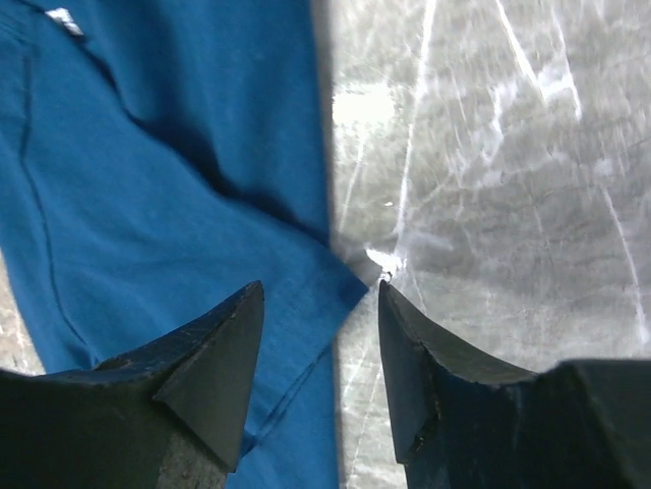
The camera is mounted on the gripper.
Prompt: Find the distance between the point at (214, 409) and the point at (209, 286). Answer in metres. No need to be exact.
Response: 0.12 m

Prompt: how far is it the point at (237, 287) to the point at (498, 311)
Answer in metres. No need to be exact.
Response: 0.12 m

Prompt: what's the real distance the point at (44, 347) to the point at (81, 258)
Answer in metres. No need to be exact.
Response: 0.09 m

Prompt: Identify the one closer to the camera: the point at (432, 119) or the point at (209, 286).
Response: The point at (432, 119)

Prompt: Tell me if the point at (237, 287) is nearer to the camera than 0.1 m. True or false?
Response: False

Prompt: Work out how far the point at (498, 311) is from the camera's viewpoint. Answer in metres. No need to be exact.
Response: 0.15 m

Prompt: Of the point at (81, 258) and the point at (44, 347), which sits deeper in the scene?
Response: The point at (44, 347)

